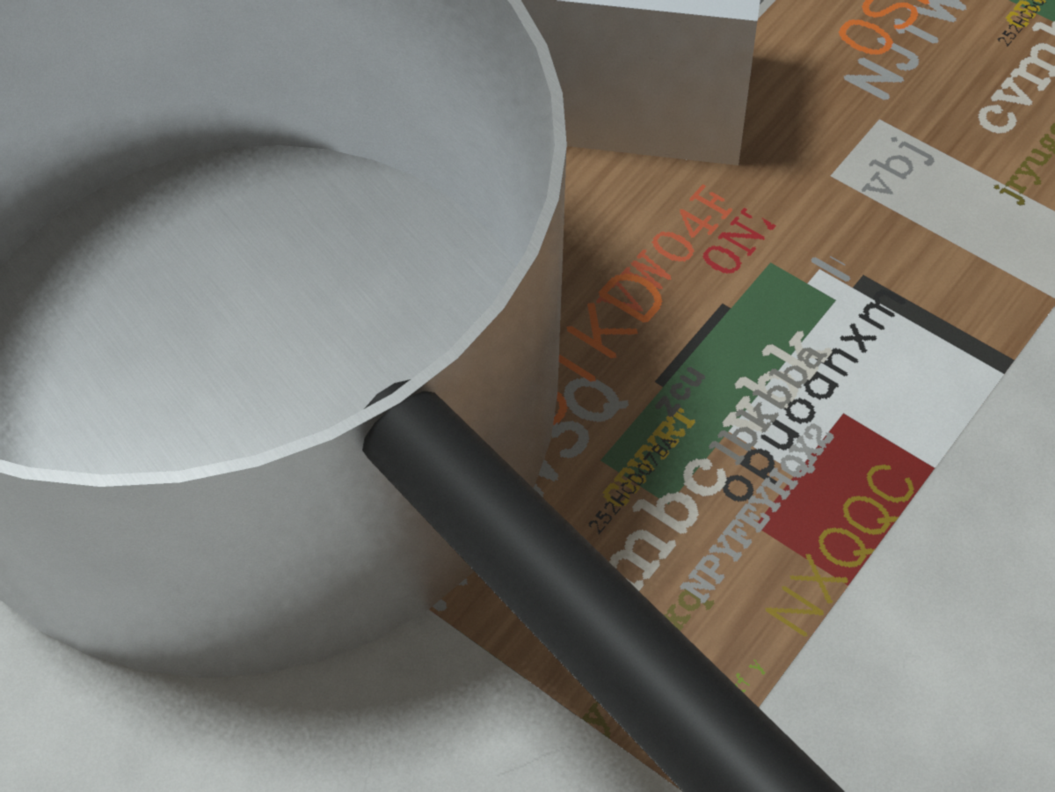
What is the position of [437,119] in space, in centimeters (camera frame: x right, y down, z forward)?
(-2.8, -8.7, 51.9)

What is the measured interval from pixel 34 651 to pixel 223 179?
172 mm

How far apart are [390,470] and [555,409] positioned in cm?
14.2

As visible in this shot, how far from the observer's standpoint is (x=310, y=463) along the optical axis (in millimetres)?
374

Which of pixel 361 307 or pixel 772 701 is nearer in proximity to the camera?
pixel 772 701

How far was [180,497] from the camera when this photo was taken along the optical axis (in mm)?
370

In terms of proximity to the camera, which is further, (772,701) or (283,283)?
(283,283)

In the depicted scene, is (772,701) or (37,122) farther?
(37,122)

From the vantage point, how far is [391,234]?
540 mm

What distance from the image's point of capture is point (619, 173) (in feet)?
1.83

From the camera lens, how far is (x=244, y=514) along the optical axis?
0.38m

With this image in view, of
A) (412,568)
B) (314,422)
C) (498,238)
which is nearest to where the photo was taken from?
(412,568)

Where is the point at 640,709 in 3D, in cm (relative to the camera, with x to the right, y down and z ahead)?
(2.2, 6.0, 32.0)

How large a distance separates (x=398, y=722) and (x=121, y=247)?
188mm

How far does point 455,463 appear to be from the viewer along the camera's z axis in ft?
1.18

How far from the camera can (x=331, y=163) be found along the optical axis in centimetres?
55.7

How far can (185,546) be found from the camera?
1.284 ft

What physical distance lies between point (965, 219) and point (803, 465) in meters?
0.11

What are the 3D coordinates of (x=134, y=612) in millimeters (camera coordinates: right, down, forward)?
(-101, 56, 426)

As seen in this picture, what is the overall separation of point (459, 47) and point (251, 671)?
0.19 meters

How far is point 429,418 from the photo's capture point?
37.0 cm

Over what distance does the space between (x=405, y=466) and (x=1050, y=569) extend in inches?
8.29

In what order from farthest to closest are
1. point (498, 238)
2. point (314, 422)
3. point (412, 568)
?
point (498, 238), point (314, 422), point (412, 568)
